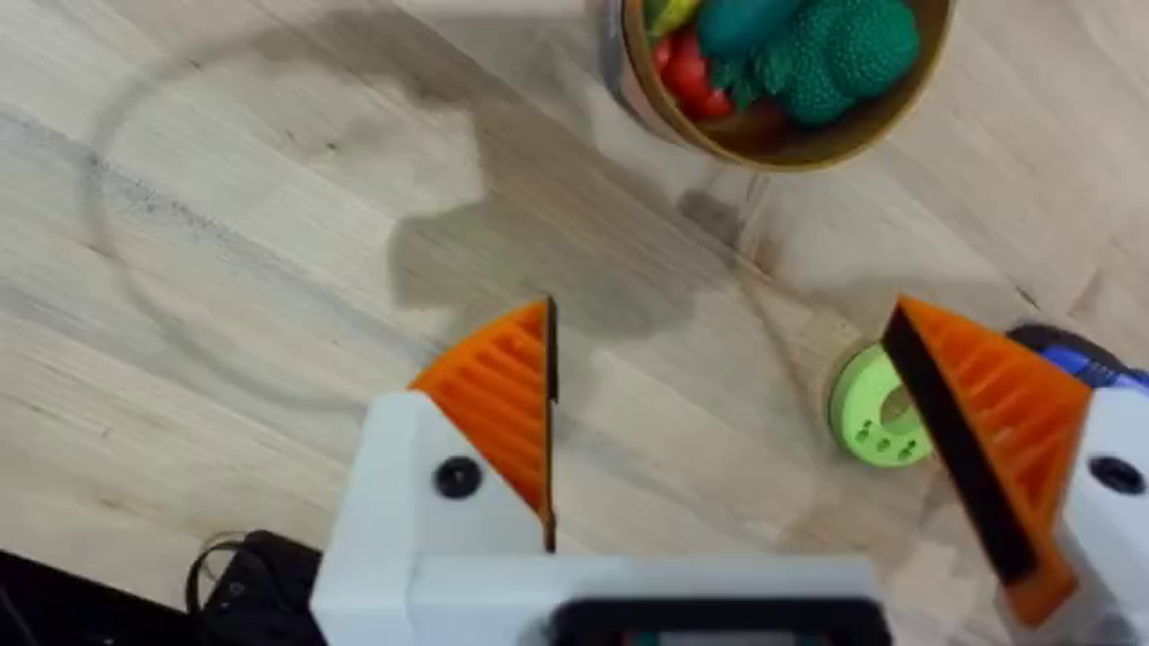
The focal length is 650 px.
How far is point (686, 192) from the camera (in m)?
0.374
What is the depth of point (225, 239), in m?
0.328
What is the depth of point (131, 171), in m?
0.312
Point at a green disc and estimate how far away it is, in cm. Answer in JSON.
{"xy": [875, 422], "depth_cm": 41.7}
